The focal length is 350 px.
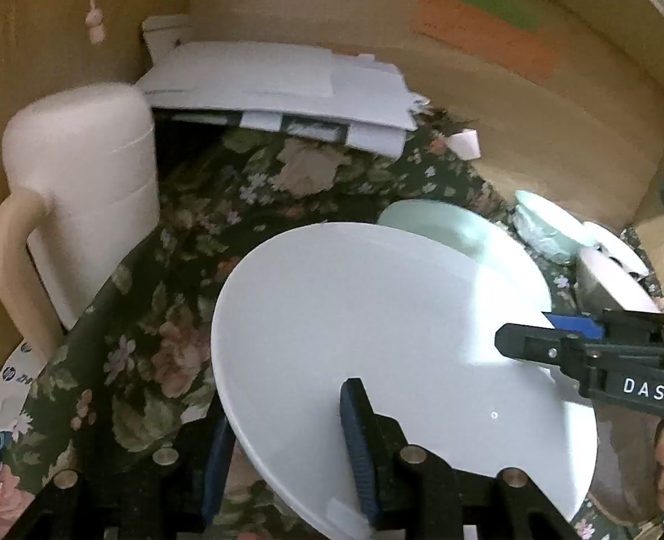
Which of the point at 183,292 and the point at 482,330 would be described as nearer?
the point at 482,330

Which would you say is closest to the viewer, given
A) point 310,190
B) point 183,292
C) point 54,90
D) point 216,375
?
point 216,375

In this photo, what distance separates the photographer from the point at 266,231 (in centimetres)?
28.2

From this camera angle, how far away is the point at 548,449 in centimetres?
12.8

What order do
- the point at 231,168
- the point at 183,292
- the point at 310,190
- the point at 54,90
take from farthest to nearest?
the point at 310,190
the point at 231,168
the point at 183,292
the point at 54,90

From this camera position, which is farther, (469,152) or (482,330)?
(469,152)

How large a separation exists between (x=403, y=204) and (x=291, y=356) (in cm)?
25.2

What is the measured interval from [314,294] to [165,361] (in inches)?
3.94

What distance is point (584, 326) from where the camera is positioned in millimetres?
173

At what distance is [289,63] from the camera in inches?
9.77

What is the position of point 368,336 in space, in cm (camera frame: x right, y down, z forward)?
(1.8, 3.1, 16.0)

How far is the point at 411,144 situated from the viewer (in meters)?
0.297

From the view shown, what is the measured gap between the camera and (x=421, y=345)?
168 mm

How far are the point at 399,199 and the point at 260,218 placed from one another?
0.471ft

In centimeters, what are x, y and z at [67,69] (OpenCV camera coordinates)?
(-15.2, -12.8, 13.5)

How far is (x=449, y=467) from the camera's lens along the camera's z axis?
7.0cm

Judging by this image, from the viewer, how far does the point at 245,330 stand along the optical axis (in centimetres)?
12.2

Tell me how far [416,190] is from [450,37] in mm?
216

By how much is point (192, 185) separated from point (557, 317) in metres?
0.290

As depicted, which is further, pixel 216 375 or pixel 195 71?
pixel 195 71

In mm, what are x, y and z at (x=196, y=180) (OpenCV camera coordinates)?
(-110, -76, 262)

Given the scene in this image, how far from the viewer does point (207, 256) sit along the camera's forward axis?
0.250 meters
